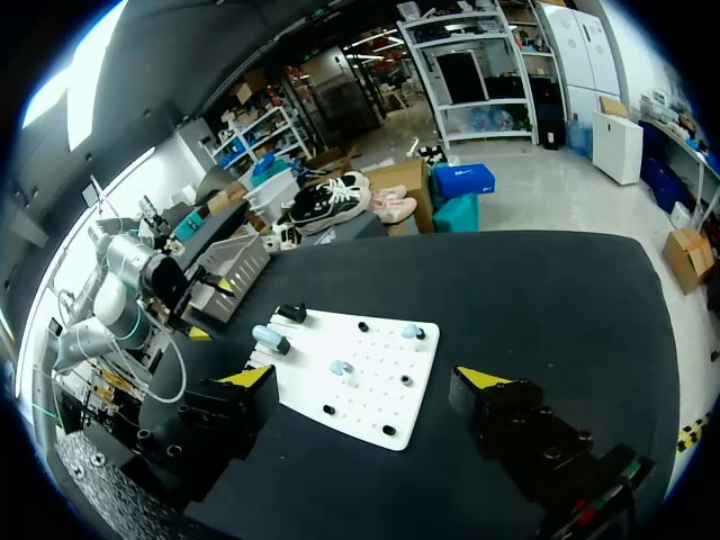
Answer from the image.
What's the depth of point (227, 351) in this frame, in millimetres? 422 millimetres
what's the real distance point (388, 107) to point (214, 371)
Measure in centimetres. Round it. 590 centimetres
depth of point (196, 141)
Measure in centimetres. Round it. 344 centimetres
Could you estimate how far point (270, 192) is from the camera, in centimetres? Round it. 165 centimetres
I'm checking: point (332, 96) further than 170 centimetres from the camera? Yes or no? yes
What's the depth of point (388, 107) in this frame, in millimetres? 4399 millimetres
